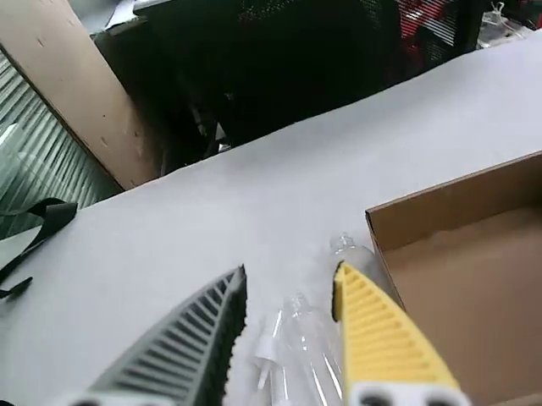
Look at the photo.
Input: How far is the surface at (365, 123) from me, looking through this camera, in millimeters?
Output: around 466 mm
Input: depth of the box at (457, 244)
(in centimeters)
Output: around 30.8 cm
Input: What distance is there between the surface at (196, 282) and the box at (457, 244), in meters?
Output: around 0.234 m
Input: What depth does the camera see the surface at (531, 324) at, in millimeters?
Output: around 250 mm
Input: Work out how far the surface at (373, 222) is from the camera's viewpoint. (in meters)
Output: around 0.297 m
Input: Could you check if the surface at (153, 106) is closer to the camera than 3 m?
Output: yes
